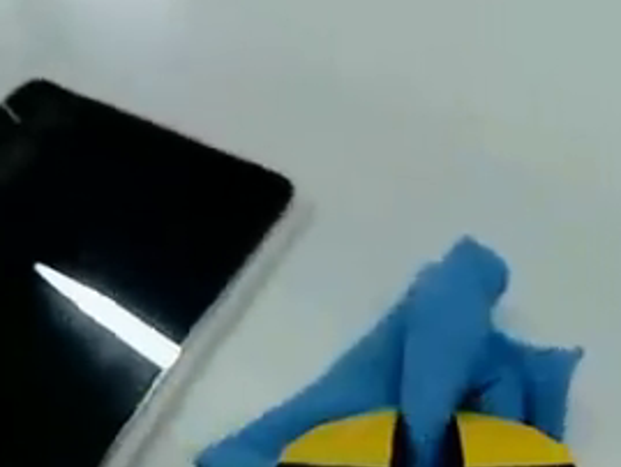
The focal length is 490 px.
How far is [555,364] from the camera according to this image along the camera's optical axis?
0.107 metres

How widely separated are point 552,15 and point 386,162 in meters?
0.185

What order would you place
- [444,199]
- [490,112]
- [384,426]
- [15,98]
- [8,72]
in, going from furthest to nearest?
[8,72]
[15,98]
[490,112]
[444,199]
[384,426]

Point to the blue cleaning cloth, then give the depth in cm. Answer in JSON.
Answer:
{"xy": [409, 371], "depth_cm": 11.1}

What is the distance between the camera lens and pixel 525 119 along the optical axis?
7.99 inches

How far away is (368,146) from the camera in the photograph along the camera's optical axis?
202 millimetres

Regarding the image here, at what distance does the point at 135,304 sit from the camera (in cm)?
16.0

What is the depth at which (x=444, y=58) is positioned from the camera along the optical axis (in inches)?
9.47

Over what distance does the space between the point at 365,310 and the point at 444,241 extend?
38mm

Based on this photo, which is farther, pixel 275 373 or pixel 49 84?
pixel 49 84

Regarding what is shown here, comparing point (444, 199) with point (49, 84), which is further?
point (49, 84)

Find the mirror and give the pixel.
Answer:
(63, 278)

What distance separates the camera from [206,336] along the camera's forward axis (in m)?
0.151

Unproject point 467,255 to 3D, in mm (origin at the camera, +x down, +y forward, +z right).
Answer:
(6, 129, 43)

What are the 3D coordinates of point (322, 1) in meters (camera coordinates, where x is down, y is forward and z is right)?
(-0.154, 0.300, 0.003)

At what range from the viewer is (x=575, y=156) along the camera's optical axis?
0.605ft

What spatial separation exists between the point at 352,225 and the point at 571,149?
0.103 m

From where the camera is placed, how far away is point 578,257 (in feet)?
0.503

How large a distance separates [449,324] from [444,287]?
0.012 meters
